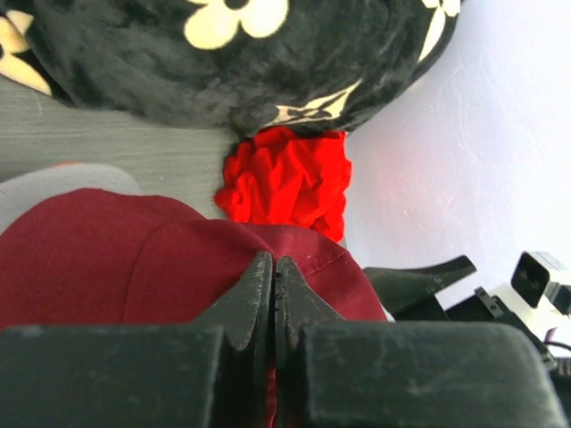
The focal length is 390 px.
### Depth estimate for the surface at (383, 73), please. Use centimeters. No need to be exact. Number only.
55

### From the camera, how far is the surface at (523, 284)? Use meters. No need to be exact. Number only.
0.36

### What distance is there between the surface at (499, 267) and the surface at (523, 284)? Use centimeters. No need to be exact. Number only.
38

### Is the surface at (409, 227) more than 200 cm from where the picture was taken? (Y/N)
N

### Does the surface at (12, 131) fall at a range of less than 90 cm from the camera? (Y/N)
Y

